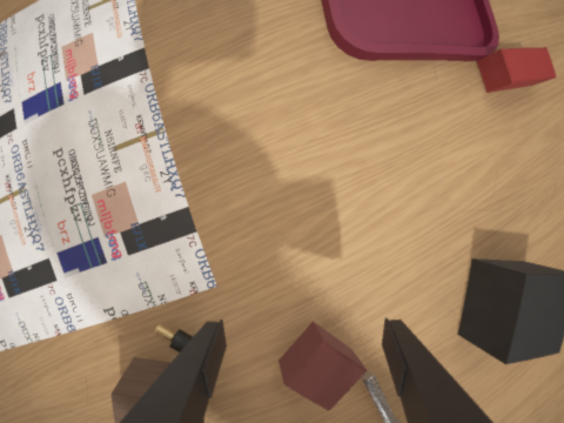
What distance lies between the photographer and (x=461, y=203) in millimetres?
196

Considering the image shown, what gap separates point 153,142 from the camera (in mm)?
174

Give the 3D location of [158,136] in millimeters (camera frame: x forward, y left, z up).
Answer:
(174, 67, 40)

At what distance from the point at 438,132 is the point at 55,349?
0.27m

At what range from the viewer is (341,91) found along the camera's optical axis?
0.18 metres

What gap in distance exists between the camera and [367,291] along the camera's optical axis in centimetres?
19.2

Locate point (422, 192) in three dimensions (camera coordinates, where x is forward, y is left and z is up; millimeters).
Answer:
(193, -83, 12)

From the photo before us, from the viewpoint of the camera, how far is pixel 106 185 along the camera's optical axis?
0.565 ft

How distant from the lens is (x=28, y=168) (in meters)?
0.17

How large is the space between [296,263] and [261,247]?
0.070 ft

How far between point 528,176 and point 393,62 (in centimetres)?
12.8

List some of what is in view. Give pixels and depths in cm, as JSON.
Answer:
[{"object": "plug", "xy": [176, 340], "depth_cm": 16.9}, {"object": "cube", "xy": [320, 367], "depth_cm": 15.8}, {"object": "block", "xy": [516, 68], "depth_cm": 16.7}, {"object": "bolt", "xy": [378, 398], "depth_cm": 18.6}]

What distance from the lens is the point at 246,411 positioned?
18.7cm

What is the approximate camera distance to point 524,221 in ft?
0.67
